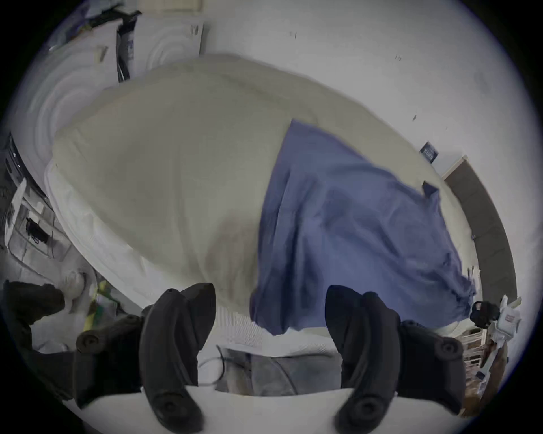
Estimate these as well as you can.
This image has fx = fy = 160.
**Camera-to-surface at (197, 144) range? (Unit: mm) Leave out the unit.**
199

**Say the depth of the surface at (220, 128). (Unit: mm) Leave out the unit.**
221

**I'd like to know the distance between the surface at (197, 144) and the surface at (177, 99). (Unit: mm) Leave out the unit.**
183

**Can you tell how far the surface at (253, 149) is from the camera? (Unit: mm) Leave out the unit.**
217

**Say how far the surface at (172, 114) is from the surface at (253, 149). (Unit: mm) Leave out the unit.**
180

